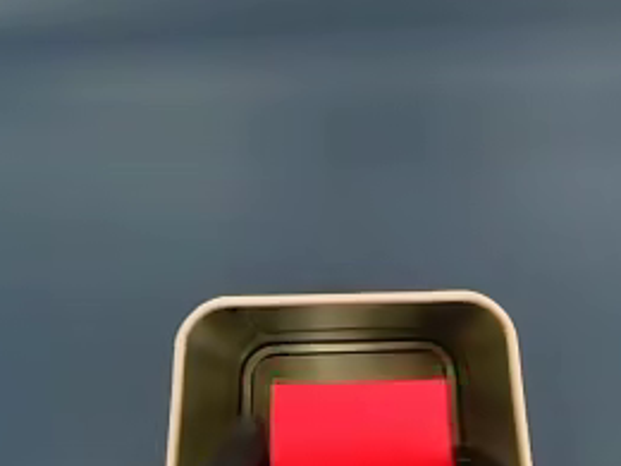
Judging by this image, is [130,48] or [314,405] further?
[130,48]

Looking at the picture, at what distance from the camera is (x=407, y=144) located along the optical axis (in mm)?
209

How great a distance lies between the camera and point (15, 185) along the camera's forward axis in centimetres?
21.6

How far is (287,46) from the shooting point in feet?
0.73

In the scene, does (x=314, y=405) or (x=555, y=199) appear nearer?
(x=314, y=405)

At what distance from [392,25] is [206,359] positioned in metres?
0.15

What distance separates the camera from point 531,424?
7.30 inches

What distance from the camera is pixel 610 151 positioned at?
20.4 cm

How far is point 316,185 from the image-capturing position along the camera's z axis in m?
0.21

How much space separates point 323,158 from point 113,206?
76 millimetres

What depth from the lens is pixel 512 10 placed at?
219 millimetres

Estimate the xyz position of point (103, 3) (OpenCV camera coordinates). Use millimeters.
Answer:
(-79, -88, 231)

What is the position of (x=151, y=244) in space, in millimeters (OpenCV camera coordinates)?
(-55, 5, 207)

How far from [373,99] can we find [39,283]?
134 mm

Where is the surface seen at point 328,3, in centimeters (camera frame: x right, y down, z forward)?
(0.7, -8.8, 22.4)

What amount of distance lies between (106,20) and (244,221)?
0.10m

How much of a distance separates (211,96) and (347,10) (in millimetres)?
61

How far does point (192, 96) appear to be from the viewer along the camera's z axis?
0.22 metres

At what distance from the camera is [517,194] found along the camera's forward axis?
0.20 meters

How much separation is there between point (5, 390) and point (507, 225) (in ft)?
0.58
